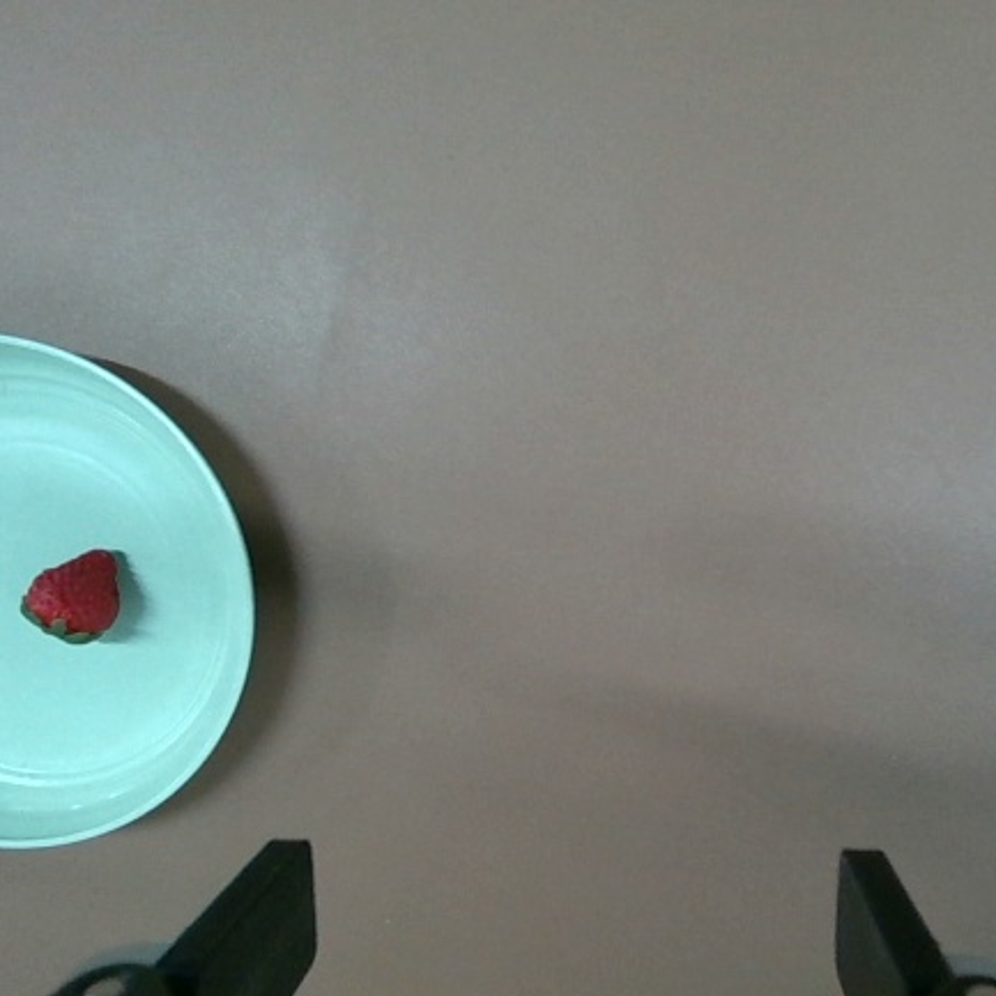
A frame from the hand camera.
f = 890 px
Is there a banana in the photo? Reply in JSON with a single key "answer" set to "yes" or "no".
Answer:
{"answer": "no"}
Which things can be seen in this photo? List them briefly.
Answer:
Strawberry, plate, tabletop, two gripper fingers
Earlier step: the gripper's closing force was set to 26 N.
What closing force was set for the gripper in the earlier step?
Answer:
26 N
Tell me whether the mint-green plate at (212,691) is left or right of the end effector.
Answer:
left
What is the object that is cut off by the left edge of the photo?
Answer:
It is a round, light green plate.
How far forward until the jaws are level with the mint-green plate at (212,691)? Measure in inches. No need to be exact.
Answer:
7 inches
